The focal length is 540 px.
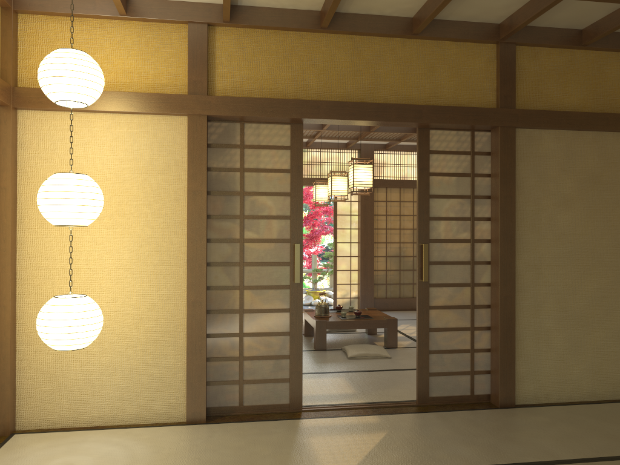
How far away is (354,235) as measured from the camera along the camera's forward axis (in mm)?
9733

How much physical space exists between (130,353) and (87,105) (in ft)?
5.75

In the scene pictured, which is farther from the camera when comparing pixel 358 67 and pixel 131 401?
pixel 358 67

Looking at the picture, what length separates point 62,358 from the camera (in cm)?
378

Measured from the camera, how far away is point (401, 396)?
4514 millimetres

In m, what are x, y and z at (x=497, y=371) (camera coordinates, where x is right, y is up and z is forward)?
(1.49, -1.11, 4.28)

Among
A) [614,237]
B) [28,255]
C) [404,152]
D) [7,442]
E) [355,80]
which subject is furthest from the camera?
[404,152]

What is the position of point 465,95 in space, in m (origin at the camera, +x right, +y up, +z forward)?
(1.24, 1.09, 4.27)

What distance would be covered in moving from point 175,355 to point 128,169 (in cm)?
138

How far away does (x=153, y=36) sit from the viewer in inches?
153

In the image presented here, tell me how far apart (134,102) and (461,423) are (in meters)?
3.27

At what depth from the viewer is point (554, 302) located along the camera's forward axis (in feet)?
14.4

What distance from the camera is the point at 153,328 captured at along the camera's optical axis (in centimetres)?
388

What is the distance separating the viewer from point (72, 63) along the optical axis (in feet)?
9.85

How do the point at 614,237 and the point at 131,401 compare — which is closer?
the point at 131,401

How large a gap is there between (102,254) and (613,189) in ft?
13.4

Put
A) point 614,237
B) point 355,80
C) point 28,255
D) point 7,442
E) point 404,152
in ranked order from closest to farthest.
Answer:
point 7,442 < point 28,255 < point 355,80 < point 614,237 < point 404,152

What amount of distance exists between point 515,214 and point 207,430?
2852 millimetres

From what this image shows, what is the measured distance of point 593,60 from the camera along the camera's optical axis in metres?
4.45

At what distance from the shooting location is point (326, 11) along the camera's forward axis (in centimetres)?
380

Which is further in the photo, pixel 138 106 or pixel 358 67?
pixel 358 67

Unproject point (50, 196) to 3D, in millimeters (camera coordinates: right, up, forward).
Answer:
(-1441, 200, 2982)

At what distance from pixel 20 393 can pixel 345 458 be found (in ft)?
7.53
